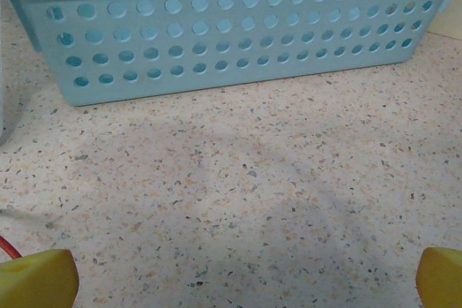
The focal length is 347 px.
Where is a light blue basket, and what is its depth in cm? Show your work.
Location: (240, 40)
Endpoints: (17, 14), (436, 14)
Size in the image = 436 - 17 = 419 px
Physical size: about 26.6 cm
Distance = focal length * physical size / size in the image = 347 * 26.6 / 419 = 22.0 cm
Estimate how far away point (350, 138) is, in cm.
22.8
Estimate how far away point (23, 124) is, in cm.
21.6
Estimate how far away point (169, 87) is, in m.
0.234
